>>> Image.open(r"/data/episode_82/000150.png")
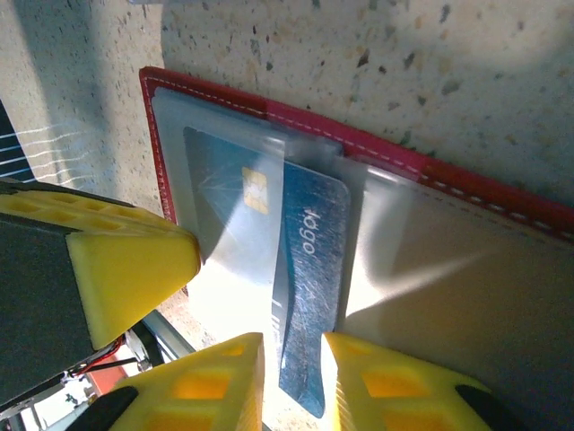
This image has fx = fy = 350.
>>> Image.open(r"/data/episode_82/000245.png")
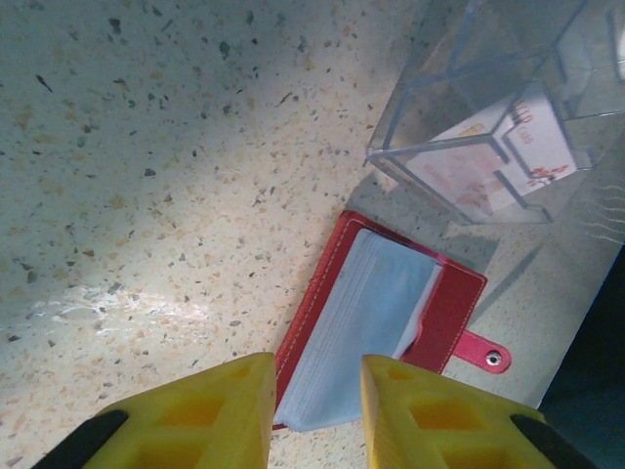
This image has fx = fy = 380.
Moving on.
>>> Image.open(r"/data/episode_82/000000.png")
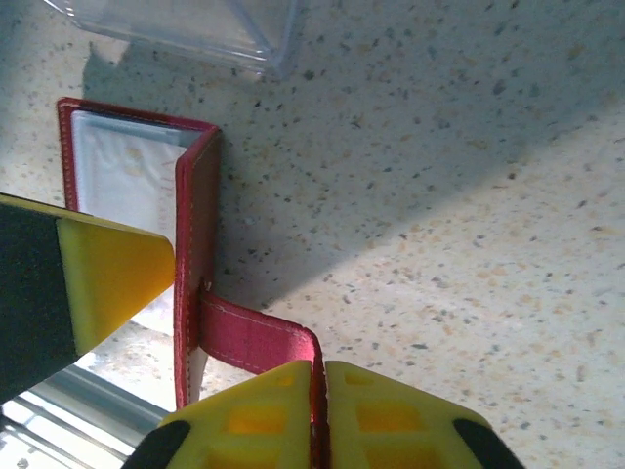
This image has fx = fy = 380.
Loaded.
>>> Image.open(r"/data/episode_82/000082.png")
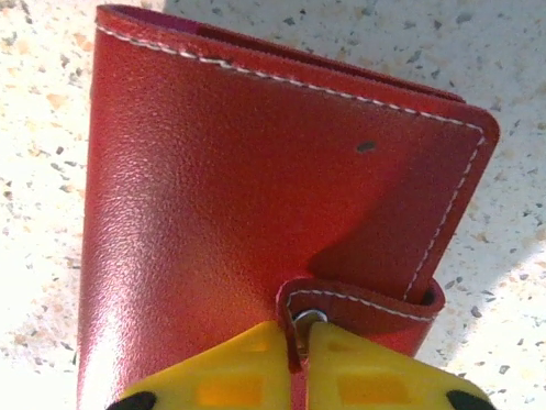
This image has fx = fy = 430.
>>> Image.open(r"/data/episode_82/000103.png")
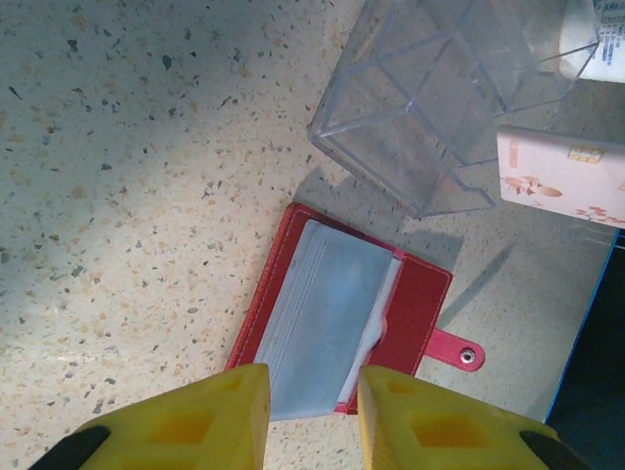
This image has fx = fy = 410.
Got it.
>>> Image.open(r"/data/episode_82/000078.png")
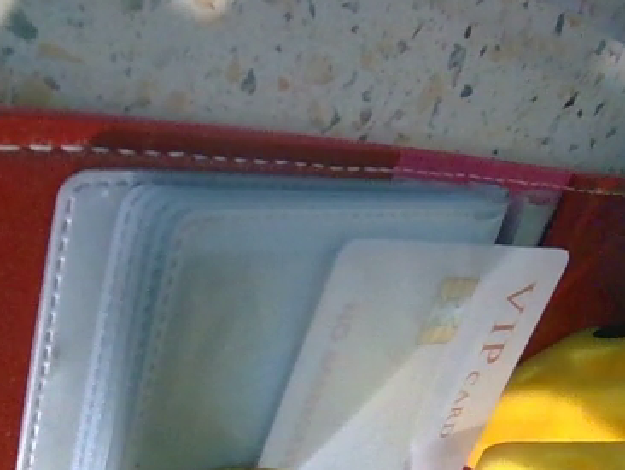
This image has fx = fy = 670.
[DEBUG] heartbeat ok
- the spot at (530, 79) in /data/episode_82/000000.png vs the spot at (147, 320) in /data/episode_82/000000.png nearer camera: spot at (530, 79) in /data/episode_82/000000.png
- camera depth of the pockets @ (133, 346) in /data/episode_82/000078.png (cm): 7.0
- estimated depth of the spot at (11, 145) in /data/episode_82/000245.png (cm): 8.3
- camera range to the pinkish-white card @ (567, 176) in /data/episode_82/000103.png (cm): 15.5
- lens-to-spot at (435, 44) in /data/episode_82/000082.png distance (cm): 8.3
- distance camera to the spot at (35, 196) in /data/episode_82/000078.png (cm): 6.1
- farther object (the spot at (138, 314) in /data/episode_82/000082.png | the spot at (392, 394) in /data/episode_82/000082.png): spot at (138, 314) in /data/episode_82/000082.png
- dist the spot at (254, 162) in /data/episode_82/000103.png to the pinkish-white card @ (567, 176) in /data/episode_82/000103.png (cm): 12.1
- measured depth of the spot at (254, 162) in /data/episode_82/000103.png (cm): 16.8
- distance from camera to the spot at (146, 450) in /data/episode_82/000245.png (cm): 5.7
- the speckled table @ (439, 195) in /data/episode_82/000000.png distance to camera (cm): 13.2
